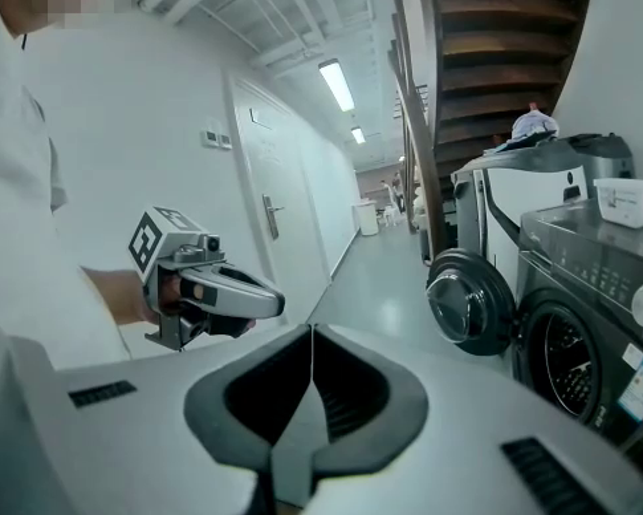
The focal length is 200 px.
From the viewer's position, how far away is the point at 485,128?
4.265 ft

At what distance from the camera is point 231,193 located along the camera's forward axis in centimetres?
105.7

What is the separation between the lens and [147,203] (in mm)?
601

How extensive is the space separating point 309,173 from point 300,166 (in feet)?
0.82

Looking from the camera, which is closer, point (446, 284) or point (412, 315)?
point (446, 284)

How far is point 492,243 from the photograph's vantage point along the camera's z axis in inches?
33.22

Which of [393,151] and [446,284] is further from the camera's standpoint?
[393,151]

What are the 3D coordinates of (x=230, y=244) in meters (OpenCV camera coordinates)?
(-0.498, -0.060, 1.030)

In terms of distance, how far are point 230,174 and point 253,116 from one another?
0.65m

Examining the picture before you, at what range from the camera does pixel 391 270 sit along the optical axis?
2524 mm

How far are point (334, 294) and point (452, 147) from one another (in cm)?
195.8

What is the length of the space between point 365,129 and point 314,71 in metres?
2.29

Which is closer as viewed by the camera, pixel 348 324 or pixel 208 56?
pixel 208 56

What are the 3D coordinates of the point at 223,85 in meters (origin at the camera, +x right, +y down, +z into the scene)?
(-0.660, -1.122, 0.950)

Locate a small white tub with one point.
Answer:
(626, 202)

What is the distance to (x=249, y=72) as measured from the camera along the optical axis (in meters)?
1.21

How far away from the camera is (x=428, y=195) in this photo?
171.0 centimetres

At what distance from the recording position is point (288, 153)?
1.78 metres
